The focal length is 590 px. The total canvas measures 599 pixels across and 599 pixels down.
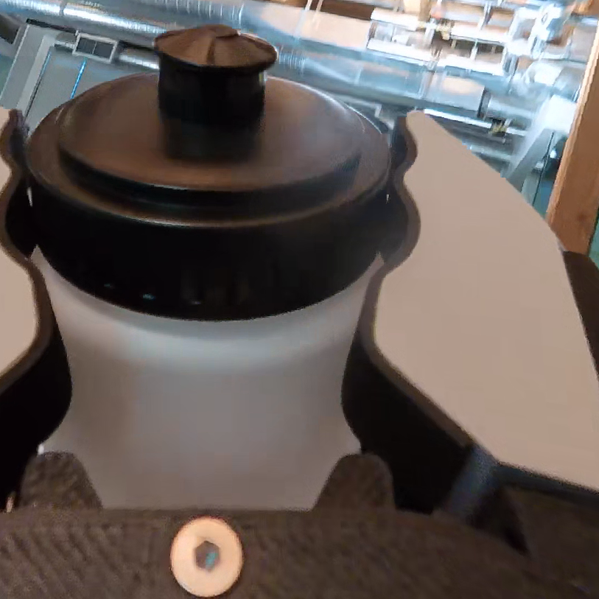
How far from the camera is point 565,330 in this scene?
0.083m

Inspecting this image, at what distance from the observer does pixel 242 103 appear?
10.0 centimetres

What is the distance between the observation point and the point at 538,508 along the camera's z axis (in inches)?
2.67

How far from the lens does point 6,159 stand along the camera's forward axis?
0.097 m

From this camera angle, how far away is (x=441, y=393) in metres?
0.075

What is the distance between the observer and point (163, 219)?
89 mm

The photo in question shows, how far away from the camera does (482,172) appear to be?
4.16 inches

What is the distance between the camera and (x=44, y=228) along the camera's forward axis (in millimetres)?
97

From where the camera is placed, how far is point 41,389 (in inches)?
2.87
